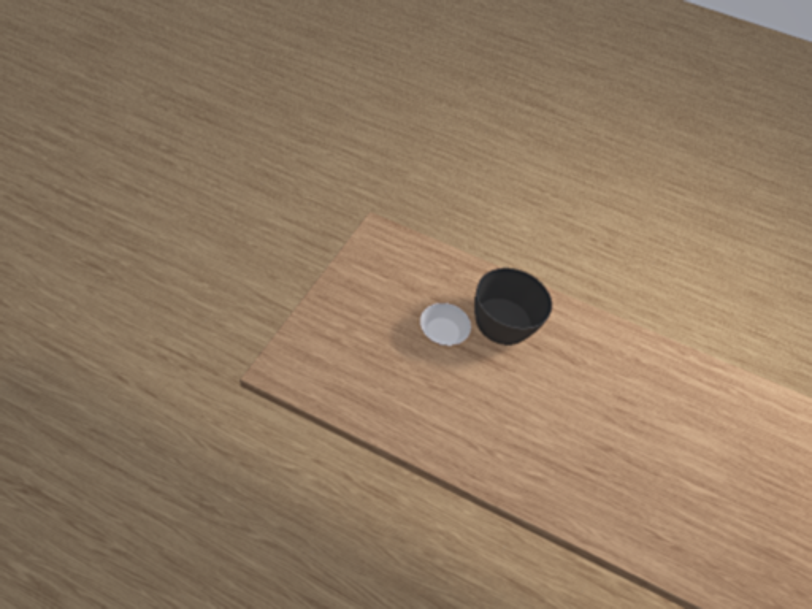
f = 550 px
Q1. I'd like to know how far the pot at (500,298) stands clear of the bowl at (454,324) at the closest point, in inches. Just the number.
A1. 0.7

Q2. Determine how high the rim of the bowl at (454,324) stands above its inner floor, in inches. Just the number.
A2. 1.1

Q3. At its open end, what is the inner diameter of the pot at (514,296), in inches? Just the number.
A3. 6.2

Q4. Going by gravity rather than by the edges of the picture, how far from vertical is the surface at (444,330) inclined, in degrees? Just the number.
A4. 90

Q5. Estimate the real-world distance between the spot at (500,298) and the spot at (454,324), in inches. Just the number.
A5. 5.5

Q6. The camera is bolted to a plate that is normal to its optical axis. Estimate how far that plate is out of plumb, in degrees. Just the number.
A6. 51

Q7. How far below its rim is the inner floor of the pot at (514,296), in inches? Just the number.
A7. 3.3

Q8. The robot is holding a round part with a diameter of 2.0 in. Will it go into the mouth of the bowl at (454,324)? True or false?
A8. true

